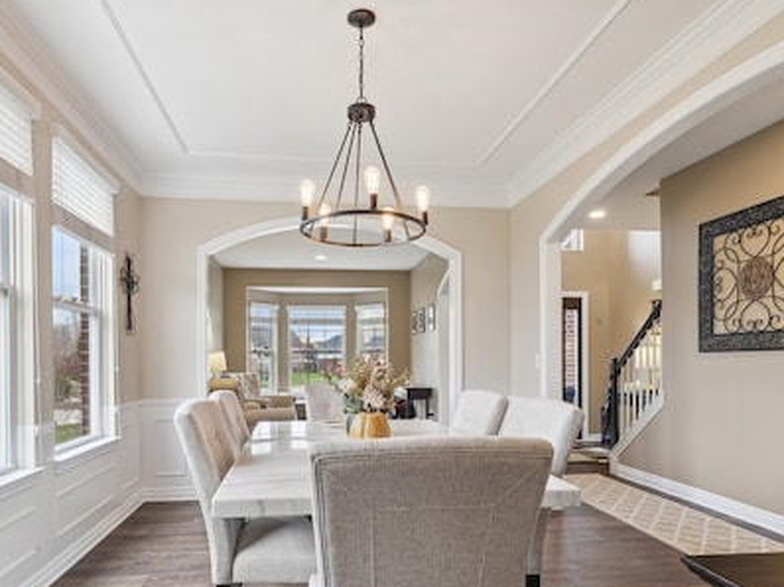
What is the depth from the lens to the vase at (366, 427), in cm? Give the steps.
Opposite edges: (347, 430), (390, 428)
Physical size parallel to the image plane ≈ 19.5 cm
Size in the image = sqrt((390 - 347)^2 + (430 - 428)^2) = 43 px
Focal length ≈ 570 px
Depth = focal length * physical size / size in the image = 570 * 19.5 / 43 = 258.5 cm
